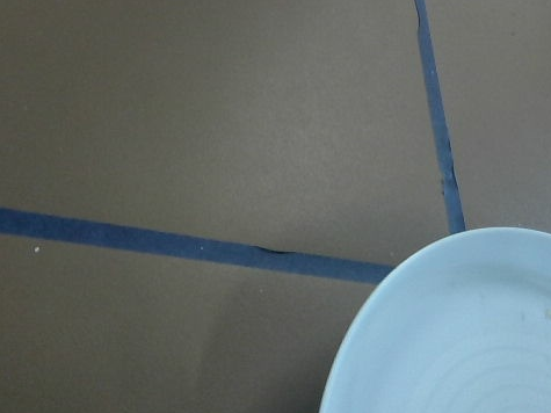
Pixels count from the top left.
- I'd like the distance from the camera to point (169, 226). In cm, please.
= 21.2
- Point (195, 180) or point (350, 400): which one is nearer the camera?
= point (350, 400)
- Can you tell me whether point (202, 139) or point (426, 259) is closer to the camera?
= point (426, 259)
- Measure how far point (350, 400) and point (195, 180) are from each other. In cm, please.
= 10.7
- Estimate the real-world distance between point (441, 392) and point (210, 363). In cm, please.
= 8.3
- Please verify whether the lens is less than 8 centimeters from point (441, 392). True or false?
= false
